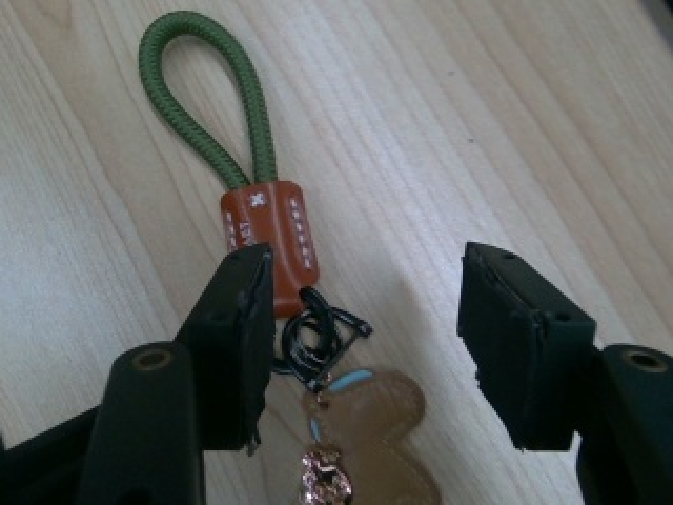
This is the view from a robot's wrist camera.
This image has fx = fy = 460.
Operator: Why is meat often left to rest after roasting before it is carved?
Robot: Resting helps the meat hold on to its juices when it is cut.
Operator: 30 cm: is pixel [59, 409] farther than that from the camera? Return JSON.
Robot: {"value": false}
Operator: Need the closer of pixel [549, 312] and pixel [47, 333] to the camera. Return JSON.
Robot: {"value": "pixel [549, 312]"}
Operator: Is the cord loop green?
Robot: Yes, the cord loop is green.
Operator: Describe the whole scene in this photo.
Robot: A keychain lies on a pale wood-grain surface, with a green cord loop, a reddish-brown sleeve with white stitching, black metal rings and a brown charm with light blue accents. Two black gripper fingers reach in from the left and right, and the lower part of the charm is cut off by the bottom edge.
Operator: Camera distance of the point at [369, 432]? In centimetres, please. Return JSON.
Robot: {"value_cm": 13.3}
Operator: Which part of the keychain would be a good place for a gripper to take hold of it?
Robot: The stitched leather sleeve
